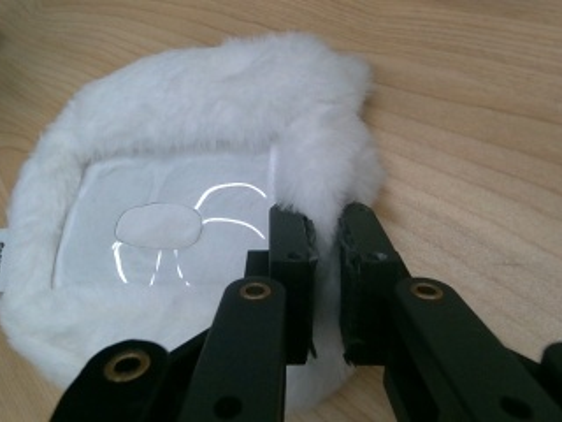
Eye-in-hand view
Between the surface at [360, 215] and the surface at [241, 303], the more distant from the lens is the surface at [360, 215].
The vector from the surface at [452, 74] to the surface at [11, 183] has a length of 21.8 cm.
From the lens, the surface at [350, 375] is about 8.7 cm away.
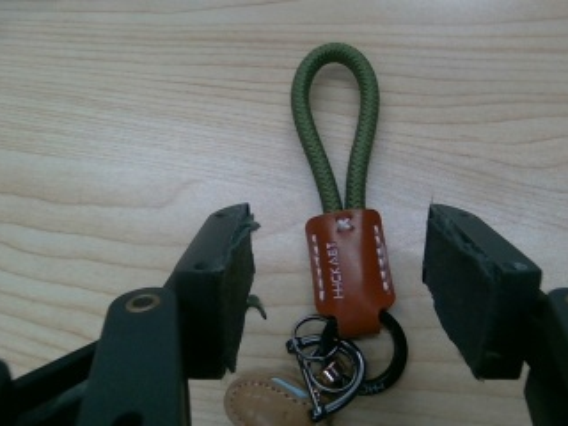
Between the surface at [362, 103] and the surface at [22, 149], the more distant from the lens is the surface at [22, 149].
The vector from the surface at [362, 103] to the surface at [22, 149] has a length of 14.4 cm.
From the lens, the surface at [187, 226] is about 14.7 cm away.
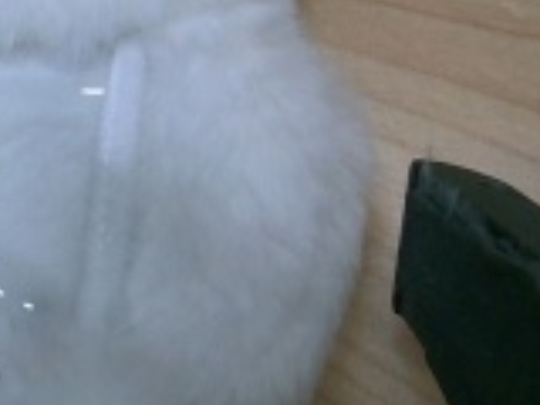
Between the surface at [143, 227] and the surface at [480, 150], the more distant from the lens is the surface at [480, 150].
The vector from the surface at [480, 150] to the surface at [349, 89] has a length of 2.5 cm.
From the lens, the surface at [254, 21] is about 11.0 cm away.
